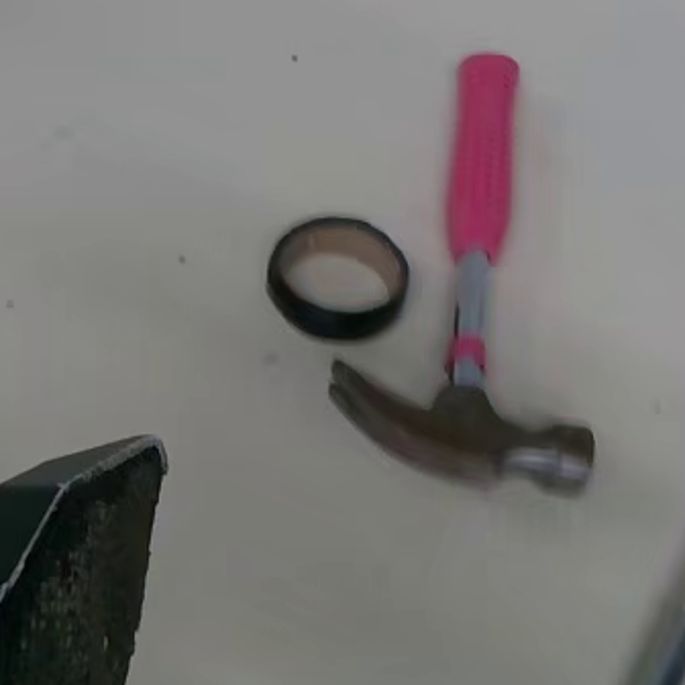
The black tape roll measures 4.3 cm across.
